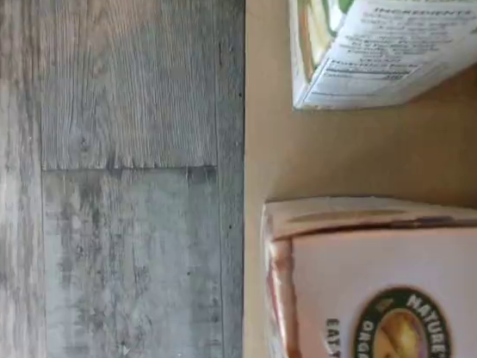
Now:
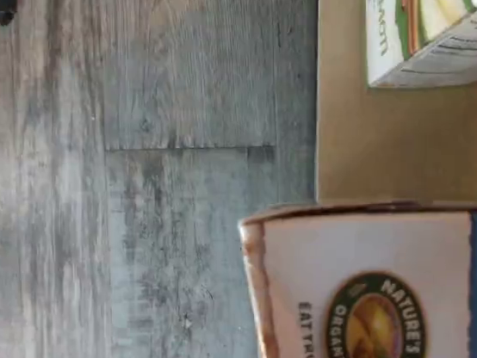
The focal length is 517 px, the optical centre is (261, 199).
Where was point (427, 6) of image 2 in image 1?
[311, 29]
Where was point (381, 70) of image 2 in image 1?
[298, 92]
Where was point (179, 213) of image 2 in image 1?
[117, 235]
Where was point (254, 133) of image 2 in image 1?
[195, 153]
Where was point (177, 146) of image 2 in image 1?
[116, 166]
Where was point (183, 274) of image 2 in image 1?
[121, 299]
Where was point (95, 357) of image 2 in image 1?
out of view
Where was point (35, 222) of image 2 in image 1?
out of view
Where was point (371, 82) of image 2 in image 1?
[295, 103]
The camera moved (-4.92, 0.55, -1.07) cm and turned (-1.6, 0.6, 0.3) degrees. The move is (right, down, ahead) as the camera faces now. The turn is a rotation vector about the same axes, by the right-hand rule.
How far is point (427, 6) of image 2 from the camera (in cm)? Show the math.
In image 1: (311, 29)
Lens distortion: small
With the camera's turn undone = (311, 29) rotated by (1.6, -0.6, -0.3) degrees = (305, 13)
Parallax in x = 305 − 427 = -122 px
Pixels from centre = 305 − 261 = 44 px
Depth = (focal length × move right − pixels from centre × move ahead) ÷ parallax = (517 × (-4.92) − 44 × (-1.07)) ÷ (-122) = (-2543.64 − (-47.08)) ÷ (-122) = -2496.56 ÷ (-122) = 20.5 cm
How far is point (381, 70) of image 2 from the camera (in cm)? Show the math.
In image 1: (298, 92)
Lens distortion: small
With the camera's turn undone = (298, 92) rotated by (1.6, -0.6, -0.3) degrees = (292, 77)
Parallax in x = 292 − 381 = -89 px
Pixels from centre = 292 − 261 = 31 px
Depth = (focal length × move right − pixels from centre × move ahead) ÷ parallax = (517 × (-4.92) − 31 × (-1.07)) ÷ (-89) = (-2543.64 − (-33.17)) ÷ (-89) = -2510.47 ÷ (-89) = 28.2 cm
